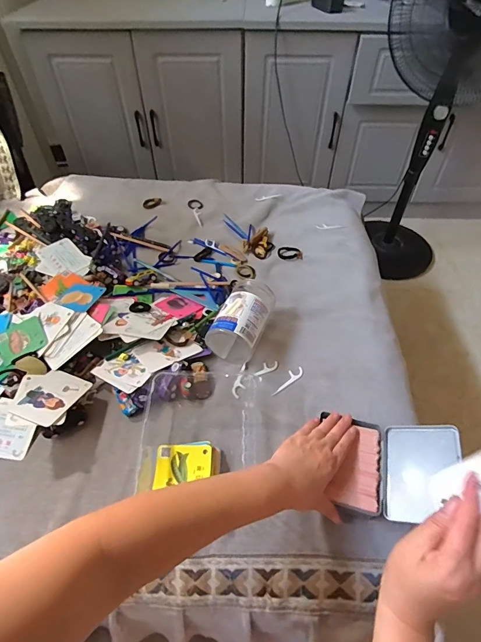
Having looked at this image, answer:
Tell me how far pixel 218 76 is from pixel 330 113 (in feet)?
1.406

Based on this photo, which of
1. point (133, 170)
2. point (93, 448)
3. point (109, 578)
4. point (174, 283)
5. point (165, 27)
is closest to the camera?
point (109, 578)

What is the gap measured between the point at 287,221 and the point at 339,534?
2.219 feet

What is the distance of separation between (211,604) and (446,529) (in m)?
0.317

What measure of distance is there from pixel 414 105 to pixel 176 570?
1555mm

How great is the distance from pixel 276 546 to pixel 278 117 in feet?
4.609

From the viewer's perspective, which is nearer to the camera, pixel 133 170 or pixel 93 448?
pixel 93 448

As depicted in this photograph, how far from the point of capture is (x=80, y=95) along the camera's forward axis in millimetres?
1394

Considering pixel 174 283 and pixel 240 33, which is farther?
pixel 240 33

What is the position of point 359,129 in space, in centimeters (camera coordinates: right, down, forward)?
(45.5, -73.4, 141.3)

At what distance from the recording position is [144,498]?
0.320 meters

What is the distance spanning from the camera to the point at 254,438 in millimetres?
548

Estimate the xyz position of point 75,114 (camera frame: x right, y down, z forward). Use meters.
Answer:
(-0.652, -0.815, 1.454)

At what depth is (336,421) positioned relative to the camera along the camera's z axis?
52.6 centimetres

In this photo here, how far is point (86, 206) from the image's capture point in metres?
0.953

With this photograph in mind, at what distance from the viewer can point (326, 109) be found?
4.452 feet

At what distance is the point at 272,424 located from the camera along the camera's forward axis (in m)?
0.560

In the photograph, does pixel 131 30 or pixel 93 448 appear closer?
pixel 93 448

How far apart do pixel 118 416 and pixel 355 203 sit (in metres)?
0.824

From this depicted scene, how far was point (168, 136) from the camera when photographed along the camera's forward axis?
1470 millimetres

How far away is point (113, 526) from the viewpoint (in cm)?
28.6

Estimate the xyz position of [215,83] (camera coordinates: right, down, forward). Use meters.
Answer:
(-0.088, -0.850, 1.317)

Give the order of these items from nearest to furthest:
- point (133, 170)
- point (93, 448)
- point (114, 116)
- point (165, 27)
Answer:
point (93, 448) → point (165, 27) → point (114, 116) → point (133, 170)
